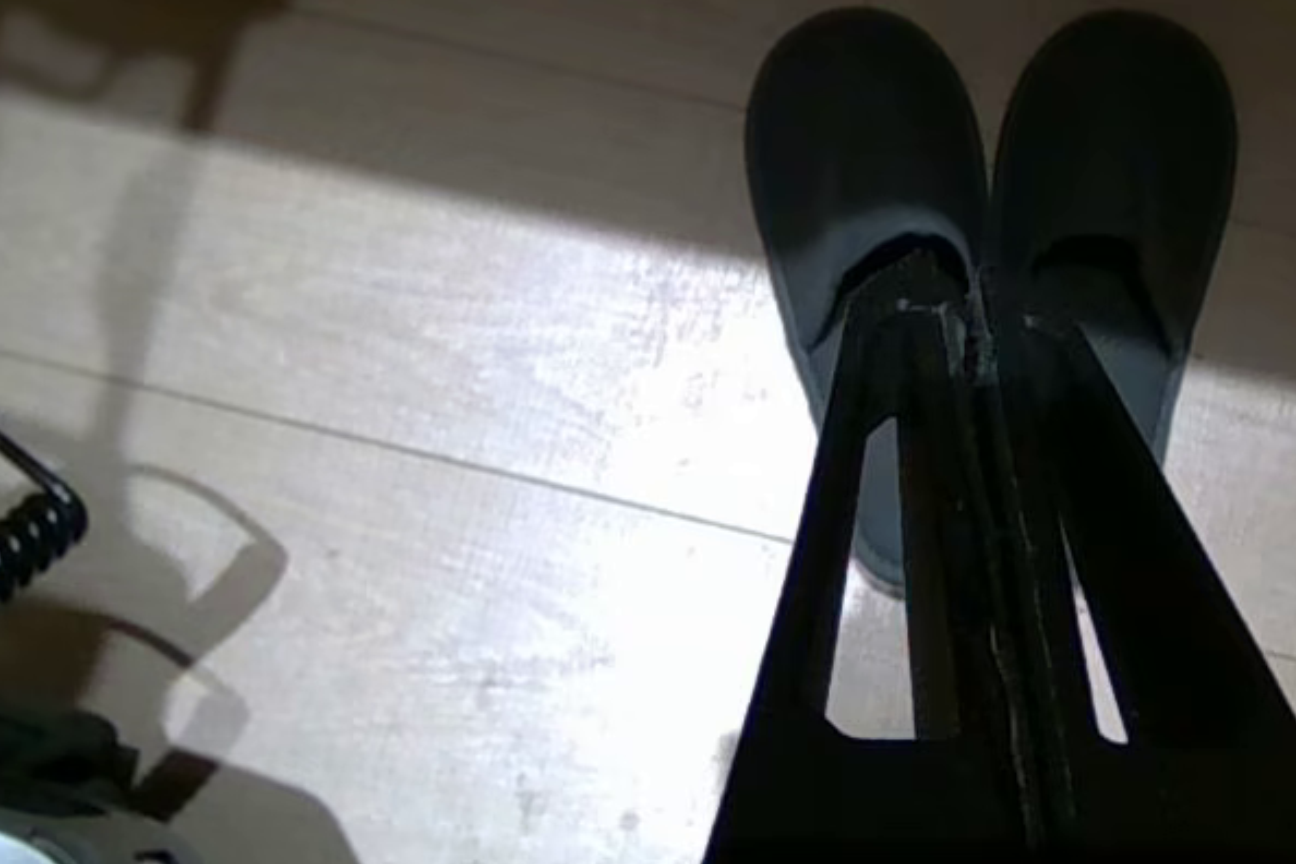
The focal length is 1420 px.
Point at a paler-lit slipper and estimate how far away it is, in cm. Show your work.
Location: (1118, 142)
Edges: (994, 191), (1216, 253)
Apparent size = √((1216 - 994)² + (253 - 191)²) = 230 px
Actual size ≈ 10.5 cm
Depth = focal length · actual size / apparent size = 1420 · 10.5 / 230 = 64.8 cm
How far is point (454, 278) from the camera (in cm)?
65.7
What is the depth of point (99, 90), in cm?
67.2
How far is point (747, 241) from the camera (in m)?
0.67
